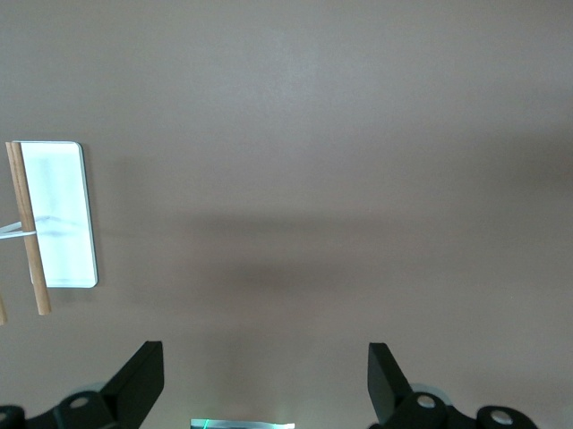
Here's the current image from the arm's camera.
Prompt: Depth of the rack @ column 55, row 215 from the viewer? Tell me briefly.
Response: Somewhere near 54.9 cm.

Prompt: From the camera's point of view, is the spot at column 271, row 19 more than 38 cm away? Write 1 for yes and 0 for no.
Response: 1

Prompt: what's the real distance the rack @ column 55, row 215 to the spot at column 237, row 307
Tell me briefly.
Response: Roughly 32.8 cm in a straight line.

